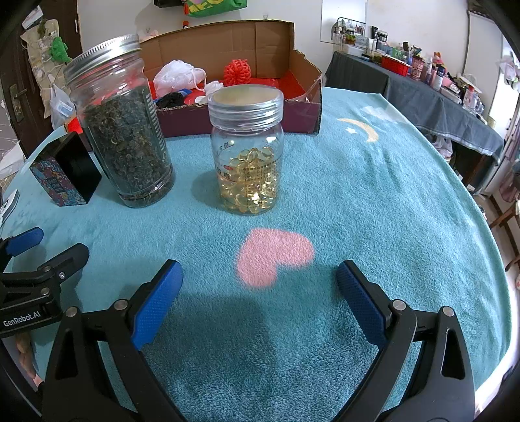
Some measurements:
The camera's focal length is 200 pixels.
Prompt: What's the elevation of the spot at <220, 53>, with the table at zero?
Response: Its height is 2.8 inches.

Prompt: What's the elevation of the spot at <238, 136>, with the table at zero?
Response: Its height is 2.3 inches.

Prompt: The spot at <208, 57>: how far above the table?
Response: It's 2.6 inches up.

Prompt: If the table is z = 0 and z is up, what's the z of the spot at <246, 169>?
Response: It's 1.5 inches up.

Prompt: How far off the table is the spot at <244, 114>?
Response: Its height is 2.8 inches.

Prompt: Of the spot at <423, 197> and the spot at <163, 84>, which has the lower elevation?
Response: The spot at <423, 197> is lower.

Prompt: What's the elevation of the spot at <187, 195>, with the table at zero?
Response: It's 0.0 inches up.

